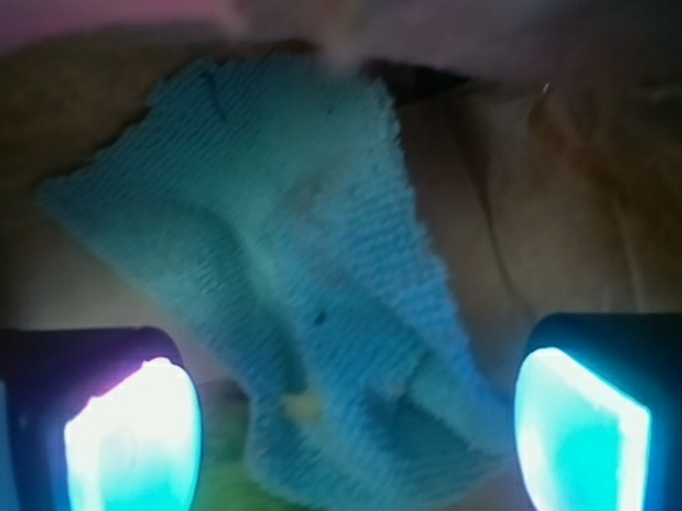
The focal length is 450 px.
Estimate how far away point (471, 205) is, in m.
0.128
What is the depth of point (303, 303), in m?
0.090
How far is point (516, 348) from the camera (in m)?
0.122
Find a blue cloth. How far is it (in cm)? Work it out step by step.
Position in the image: (257, 205)
Opposite edges: (163, 83), (475, 483)
Size in pixels = √((475 − 163)² + (483 − 83)²) = 507 px
Actual size ≈ 12.0 cm
Depth = focal length × actual size ÷ size in pixels = 450 × 12.0 ÷ 507 = 10.7 cm
